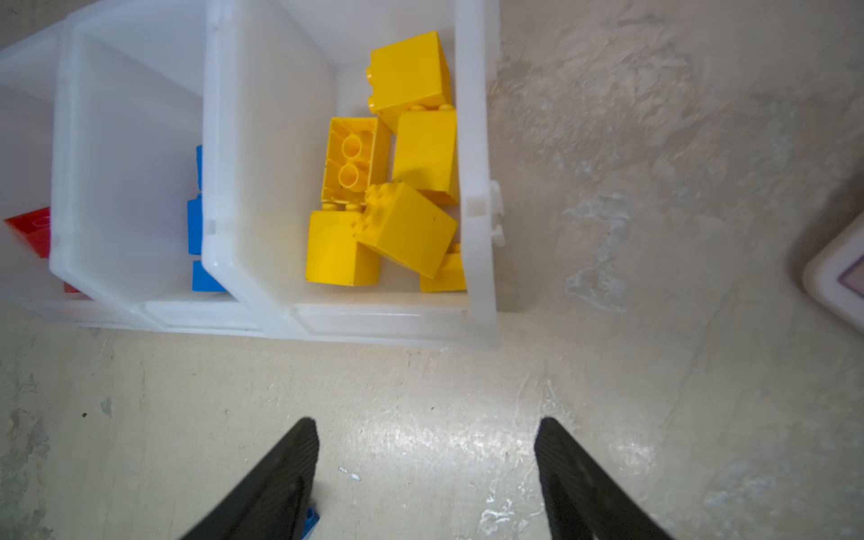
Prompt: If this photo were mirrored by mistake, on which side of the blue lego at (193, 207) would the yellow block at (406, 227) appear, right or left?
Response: left

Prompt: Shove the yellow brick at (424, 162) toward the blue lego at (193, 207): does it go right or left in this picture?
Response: left

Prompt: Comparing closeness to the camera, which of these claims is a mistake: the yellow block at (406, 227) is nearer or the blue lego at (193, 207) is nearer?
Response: the blue lego is nearer

